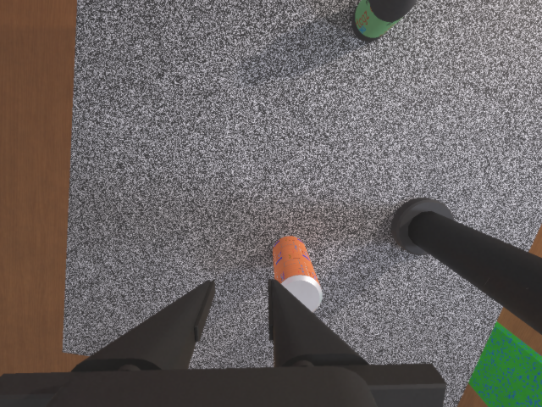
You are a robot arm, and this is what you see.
Find the distance between the can at pixel (x=296, y=271) and the camera. Roughly is fine. Spell it out. thirty centimetres
How far away does the bottle at pixel (x=378, y=17) sit from the point where this was shot? Roughly is fine. Spell it out. thirty centimetres
Find the distance between the spot at (x=189, y=155) and the camera. Roughly is fine. Spell it out. thirty-nine centimetres
If I'm looking through this camera, how far away is the spot at (x=66, y=75)? Roughly is fine. Spell it out. one hundred thirteen centimetres
Is the spot at (x=11, y=349) further away from the camera than the spot at (x=302, y=27)? yes
Along the viewing direction, how far away is the spot at (x=394, y=210)? Roughly is fine. Spell it out. forty-two centimetres
Find the depth of the spot at (x=414, y=272). Roughly is fine. Spell it out. forty-four centimetres
What distance separates the spot at (x=370, y=47) from the camera? Roughly is fine. Spell it out. thirty-six centimetres
